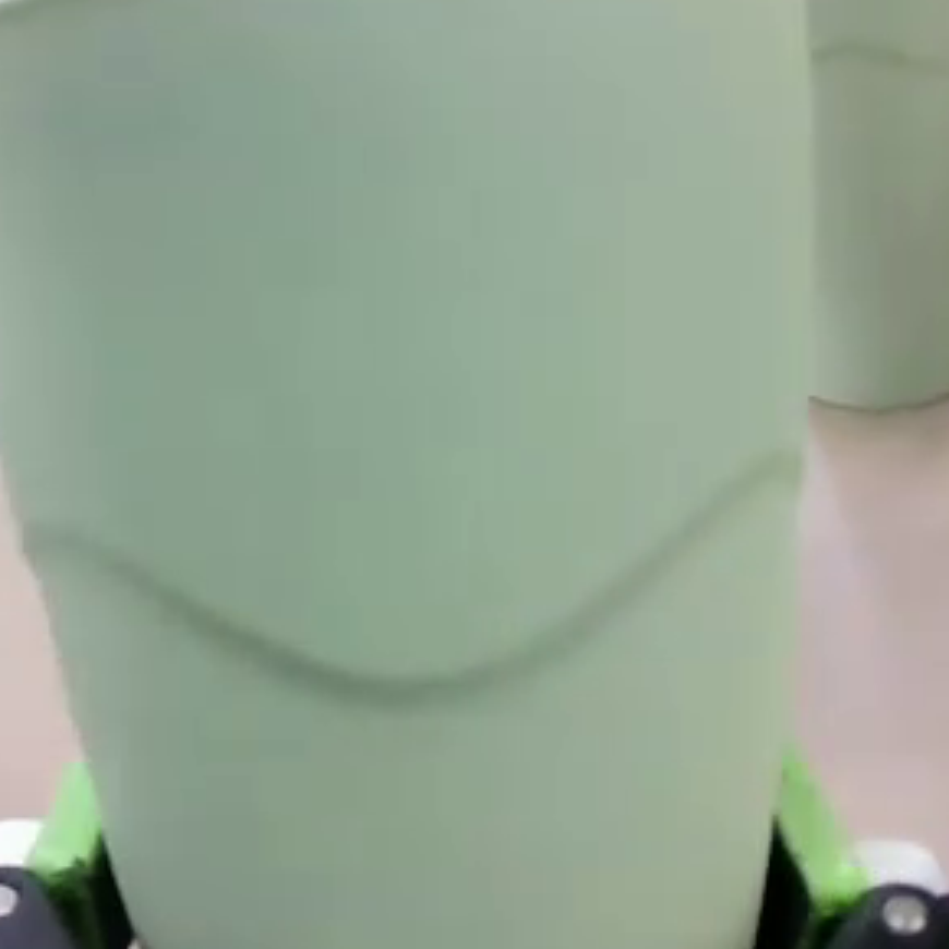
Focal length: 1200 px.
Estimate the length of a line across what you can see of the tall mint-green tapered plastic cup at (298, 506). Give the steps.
Real span ≈ 5.8 cm
Edge pixels: (17, 513), (796, 496)
Apparent span = √((796 - 17)² + (513 - 496)²) = 779 px
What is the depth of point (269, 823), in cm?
8.3
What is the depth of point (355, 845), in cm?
8.1
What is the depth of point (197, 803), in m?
0.085
